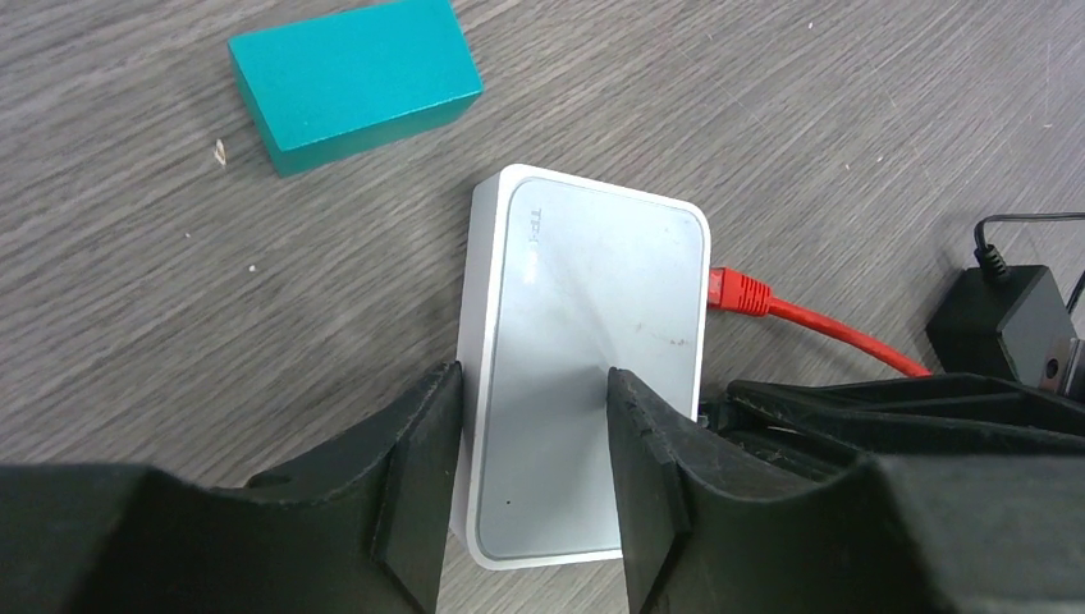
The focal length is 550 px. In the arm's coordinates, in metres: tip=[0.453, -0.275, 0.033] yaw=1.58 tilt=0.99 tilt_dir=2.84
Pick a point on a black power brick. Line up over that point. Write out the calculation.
Black power brick: pixel (999, 320)
Spot straight below the gripper: (532, 376)
Offset right in the image ≈ 0.205 m
Offset up in the image ≈ 0.017 m
Image right, in the arm's axes = (cos(yaw), sin(yaw)) = (cos(1.58), sin(1.58)) = (-0.009, 1.000)
Image up, in the arm's axes = (-sin(yaw), cos(yaw)) = (-1.000, -0.009)
Move = offset right × image right + offset up × image up = 0.205 × (-0.009, 1.000) + 0.017 × (-1.000, -0.009) = (-0.019, 0.205) m
Target = tip + move = (0.453, -0.275) + (-0.019, 0.205) = (0.434, -0.070) m
Length of the move = √((-0.019)² + 0.205²) = 0.206 m
Lined up already (within 0.02 m)? 0.206 ≥ 0.02, so no
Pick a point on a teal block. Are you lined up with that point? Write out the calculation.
Teal block: pixel (360, 77)
Spot straight below the gripper: (532, 376)
Offset right in the image ≈ -0.047 m
Offset up in the image ≈ 0.068 m
Image right, in the arm's axes = (cos(yaw), sin(yaw)) = (cos(1.58), sin(1.58)) = (-0.009, 1.000)
Image up, in the arm's axes = (-sin(yaw), cos(yaw)) = (-1.000, -0.009)
Move = offset right × image right + offset up × image up = -0.047 × (-0.009, 1.000) + 0.068 × (-1.000, -0.009) = (-0.068, -0.048) m
Target = tip + move = (0.453, -0.275) + (-0.068, -0.048) = (0.385, -0.323) m
Length of the move = √((-0.068)² + (-0.048)²) = 0.083 m
Lined up (within 0.02 m)? 0.083 ≥ 0.02, so no
